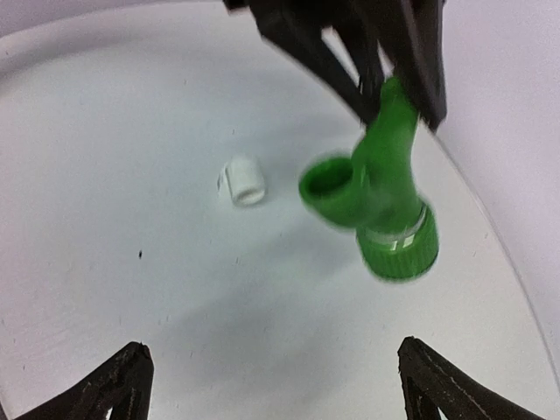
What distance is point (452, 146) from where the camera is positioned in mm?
517

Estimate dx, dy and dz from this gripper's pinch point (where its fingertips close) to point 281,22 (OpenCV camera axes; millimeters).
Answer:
(1, -130, 16)

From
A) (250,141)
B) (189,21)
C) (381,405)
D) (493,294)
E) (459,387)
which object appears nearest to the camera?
(459,387)

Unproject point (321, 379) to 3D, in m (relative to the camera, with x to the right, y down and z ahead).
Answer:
(0.045, 0.158, 0.251)

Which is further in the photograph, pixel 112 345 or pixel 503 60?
pixel 503 60

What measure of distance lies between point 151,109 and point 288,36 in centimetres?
26.3

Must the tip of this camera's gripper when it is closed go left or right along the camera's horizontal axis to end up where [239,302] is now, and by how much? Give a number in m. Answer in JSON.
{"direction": "left", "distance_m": 0.033}

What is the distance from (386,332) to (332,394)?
0.300 ft

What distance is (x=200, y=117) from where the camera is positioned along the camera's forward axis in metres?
0.343

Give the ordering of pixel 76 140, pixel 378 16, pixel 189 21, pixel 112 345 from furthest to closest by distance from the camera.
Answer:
pixel 189 21 → pixel 76 140 → pixel 112 345 → pixel 378 16

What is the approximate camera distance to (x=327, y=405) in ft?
0.787

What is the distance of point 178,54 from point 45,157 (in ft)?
0.781

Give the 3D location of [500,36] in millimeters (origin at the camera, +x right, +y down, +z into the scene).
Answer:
(390, -300, 356)

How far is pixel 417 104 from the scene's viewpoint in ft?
0.364

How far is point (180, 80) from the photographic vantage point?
14.24 inches

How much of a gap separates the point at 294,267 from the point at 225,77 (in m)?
0.273

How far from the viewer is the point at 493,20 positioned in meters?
0.353

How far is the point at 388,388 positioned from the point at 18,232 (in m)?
0.403

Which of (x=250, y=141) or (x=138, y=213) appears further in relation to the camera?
(x=250, y=141)

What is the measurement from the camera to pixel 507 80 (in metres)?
0.379

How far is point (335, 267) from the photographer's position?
1.018ft

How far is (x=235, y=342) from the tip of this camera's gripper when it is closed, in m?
0.167

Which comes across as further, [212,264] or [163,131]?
[163,131]

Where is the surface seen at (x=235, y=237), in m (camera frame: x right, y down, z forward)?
(-0.036, 0.026, 0.289)

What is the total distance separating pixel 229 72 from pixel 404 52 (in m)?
0.351

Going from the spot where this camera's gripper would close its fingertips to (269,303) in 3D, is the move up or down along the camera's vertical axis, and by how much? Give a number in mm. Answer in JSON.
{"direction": "down", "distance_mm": 35}

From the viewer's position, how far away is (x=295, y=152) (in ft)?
1.196
